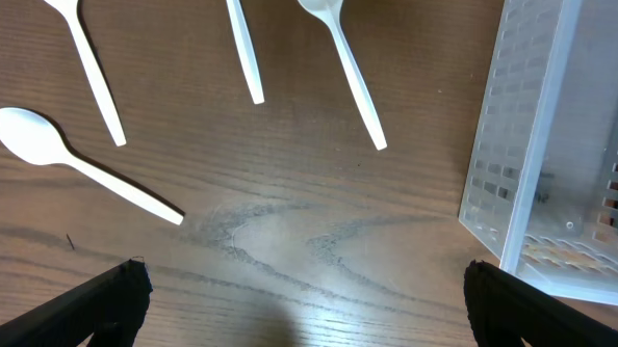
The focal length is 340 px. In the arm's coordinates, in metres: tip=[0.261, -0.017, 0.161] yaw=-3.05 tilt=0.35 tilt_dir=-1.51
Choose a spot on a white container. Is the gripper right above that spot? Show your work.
White container: at (546, 207)
Going straight down, the gripper lands at: (299, 180)
Error right in the image ≈ 0.198 m
Error up in the image ≈ -0.020 m
Image right, in the arm's axes = (cos(yaw), sin(yaw)) = (cos(-3.05), sin(-3.05)) = (-0.996, -0.091)
Image up, in the arm's axes = (-sin(yaw), cos(yaw)) = (0.091, -0.996)
Move = error right · image right + error up · image up = 0.198 · (-0.996, -0.091) + (-0.020) · (0.091, -0.996) = (-0.199, 0.002) m
Goal = tip + move = (0.261, -0.017) + (-0.199, 0.002) = (0.062, -0.015) m
Length of the move = √((-0.199)² + 0.002²) = 0.199 m
Lined up (within 0.02 m)? 0.199 ≥ 0.02, so no
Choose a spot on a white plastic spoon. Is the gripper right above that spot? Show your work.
White plastic spoon: at (28, 134)
Going straight down, the gripper lands at: (299, 180)
Error right in the image ≈ -0.214 m
Error up in the image ≈ 0.035 m
Image right, in the arm's axes = (cos(yaw), sin(yaw)) = (cos(-3.05), sin(-3.05)) = (-0.996, -0.091)
Image up, in the arm's axes = (-sin(yaw), cos(yaw)) = (0.091, -0.996)
Move = error right · image right + error up · image up = -0.214 · (-0.996, -0.091) + 0.035 · (0.091, -0.996) = (0.216, -0.015) m
Goal = tip + move = (0.261, -0.017) + (0.216, -0.015) = (0.477, -0.032) m
Length of the move = √(0.216² + (-0.015)²) = 0.217 m
Lined up (within 0.02 m)? 0.217 ≥ 0.02, so no
